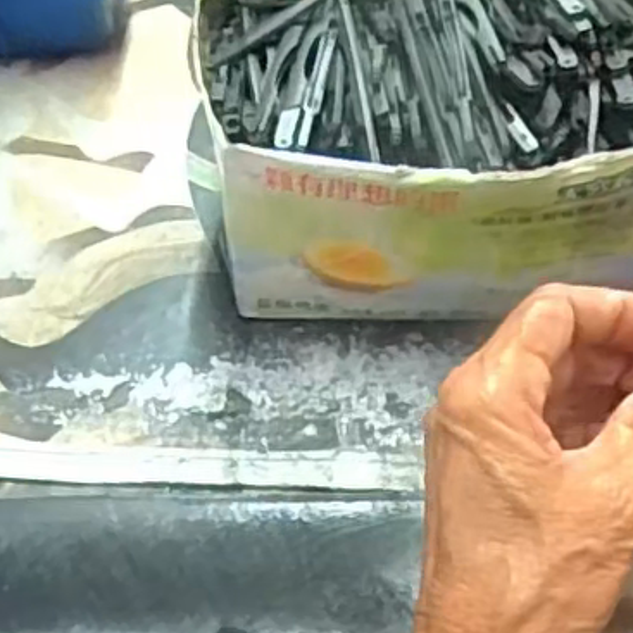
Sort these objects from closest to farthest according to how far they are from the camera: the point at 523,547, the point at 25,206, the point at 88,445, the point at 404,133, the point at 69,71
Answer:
the point at 523,547
the point at 404,133
the point at 88,445
the point at 25,206
the point at 69,71

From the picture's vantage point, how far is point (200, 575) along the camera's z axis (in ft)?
1.07

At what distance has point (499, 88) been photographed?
340 millimetres

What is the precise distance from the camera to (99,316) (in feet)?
1.34

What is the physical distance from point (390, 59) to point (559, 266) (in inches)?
3.85

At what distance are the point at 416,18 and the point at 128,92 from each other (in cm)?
18.7

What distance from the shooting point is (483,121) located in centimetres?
33.1

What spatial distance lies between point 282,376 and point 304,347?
0.65 inches

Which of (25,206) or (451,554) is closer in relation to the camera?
(451,554)

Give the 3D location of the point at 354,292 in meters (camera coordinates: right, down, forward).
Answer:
(0.015, -0.009, 0.382)

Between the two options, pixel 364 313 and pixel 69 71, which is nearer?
pixel 364 313

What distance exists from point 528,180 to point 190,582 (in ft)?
0.57

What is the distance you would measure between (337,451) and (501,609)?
144 millimetres

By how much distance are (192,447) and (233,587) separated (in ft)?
0.21

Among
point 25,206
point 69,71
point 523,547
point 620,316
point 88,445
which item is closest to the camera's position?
point 523,547

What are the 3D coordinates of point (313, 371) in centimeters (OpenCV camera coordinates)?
(-0.1, 2.2, 39.0)

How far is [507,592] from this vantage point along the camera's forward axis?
230 mm

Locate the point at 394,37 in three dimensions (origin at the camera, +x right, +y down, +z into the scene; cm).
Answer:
(2.7, -9.9, 35.3)

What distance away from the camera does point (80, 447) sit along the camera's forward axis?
0.37 meters

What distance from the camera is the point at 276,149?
0.33m

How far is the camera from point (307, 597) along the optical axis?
1.060 ft

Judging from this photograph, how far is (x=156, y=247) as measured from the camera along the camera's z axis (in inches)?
16.99
